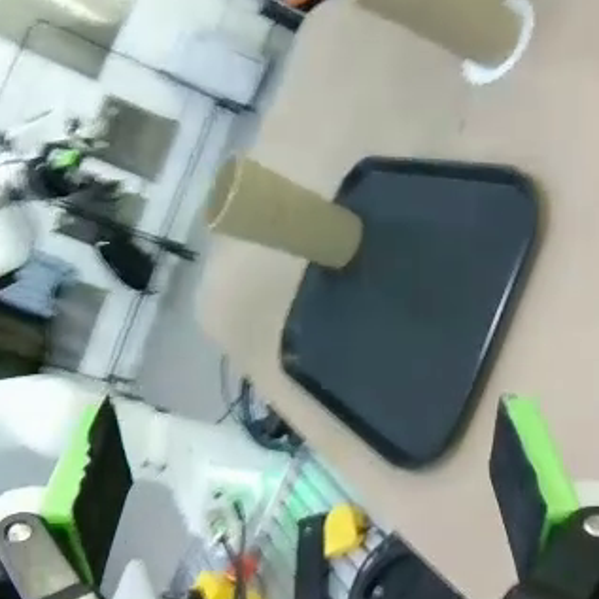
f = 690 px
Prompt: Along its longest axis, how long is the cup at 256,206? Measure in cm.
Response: 16.7

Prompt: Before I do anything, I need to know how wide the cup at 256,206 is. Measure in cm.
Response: 6.9

